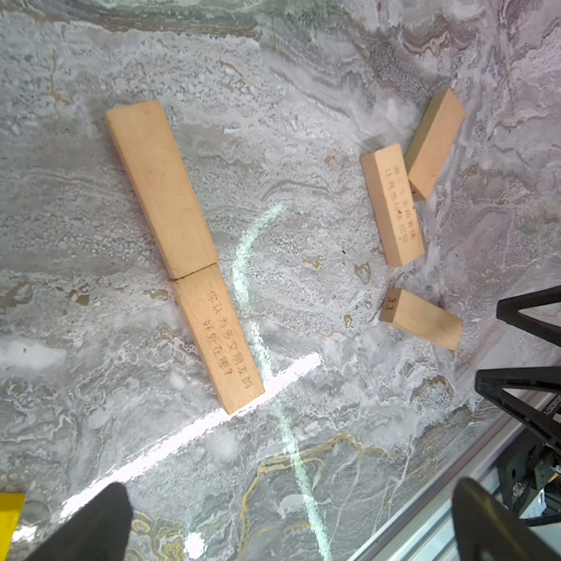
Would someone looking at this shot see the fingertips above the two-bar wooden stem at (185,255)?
no
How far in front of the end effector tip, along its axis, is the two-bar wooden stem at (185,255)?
around 3.9 inches
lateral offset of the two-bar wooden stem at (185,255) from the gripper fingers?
left: 2.1 inches
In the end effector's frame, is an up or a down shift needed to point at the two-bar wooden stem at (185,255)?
up
